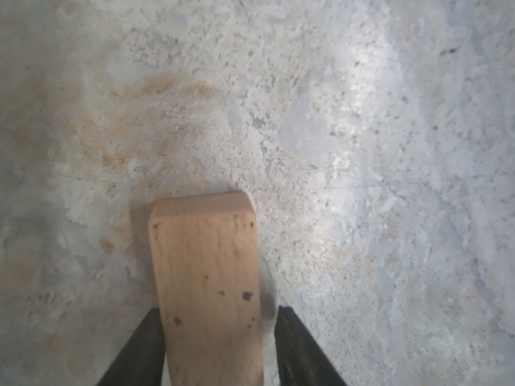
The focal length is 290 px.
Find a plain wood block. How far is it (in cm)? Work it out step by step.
Location: (200, 229)
Edges: (159, 301), (259, 291)
Size in the image = sqrt((259 - 159)**2 + (301 - 291)**2) = 100 px
Physical size ~ 2.8 cm
Distance = focal length * physical size / size in the image = 290 * 2.8 / 100 = 8.1 cm
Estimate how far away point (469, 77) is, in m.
0.09
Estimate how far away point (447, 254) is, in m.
0.10
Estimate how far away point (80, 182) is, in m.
0.09
